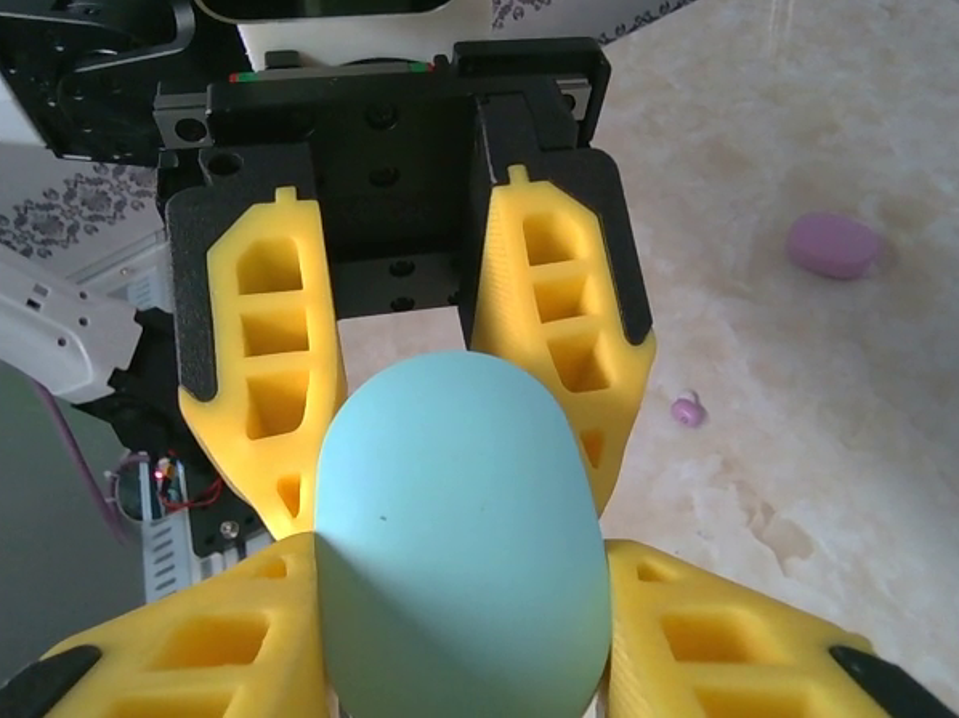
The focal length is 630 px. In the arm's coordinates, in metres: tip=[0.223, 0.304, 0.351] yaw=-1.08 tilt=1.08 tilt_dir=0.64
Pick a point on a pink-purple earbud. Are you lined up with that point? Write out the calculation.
Pink-purple earbud: at (687, 411)
Going straight down, the gripper lands at: (468, 578)
Offset right in the image ≈ 0.070 m
Offset up in the image ≈ 0.185 m
Image right, in the arm's axes = (cos(yaw), sin(yaw)) = (cos(-1.08), sin(-1.08)) = (0.471, -0.882)
Image up, in the arm's axes = (-sin(yaw), cos(yaw)) = (0.882, 0.471)
Move = offset right × image right + offset up × image up = 0.070 × (0.471, -0.882) + 0.185 × (0.882, 0.471) = (0.196, 0.025) m
Target = tip + move = (0.223, 0.304) + (0.196, 0.025) = (0.419, 0.329) m
Length of the move = √(0.196² + 0.025²) = 0.198 m
Lined up (within 0.02 m)? 0.198 ≥ 0.02, so no
